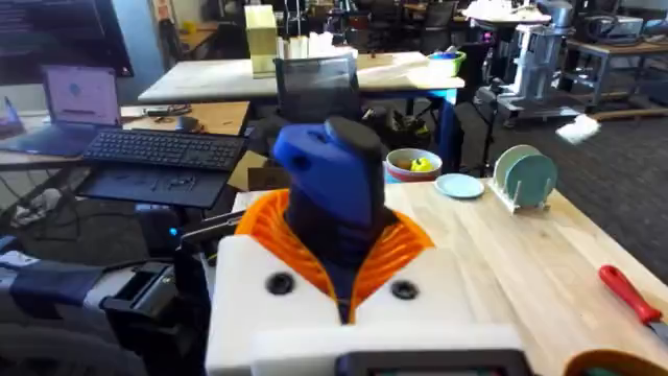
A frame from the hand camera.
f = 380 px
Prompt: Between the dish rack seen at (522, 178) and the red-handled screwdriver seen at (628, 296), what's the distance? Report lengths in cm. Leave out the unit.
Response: 29.9

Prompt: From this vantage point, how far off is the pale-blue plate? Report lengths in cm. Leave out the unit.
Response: 93.1

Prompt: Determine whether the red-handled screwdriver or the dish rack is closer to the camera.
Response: red-handled screwdriver

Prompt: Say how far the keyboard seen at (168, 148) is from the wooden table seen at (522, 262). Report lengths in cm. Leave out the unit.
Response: 91.5

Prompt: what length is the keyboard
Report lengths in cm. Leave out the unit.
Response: 43.7

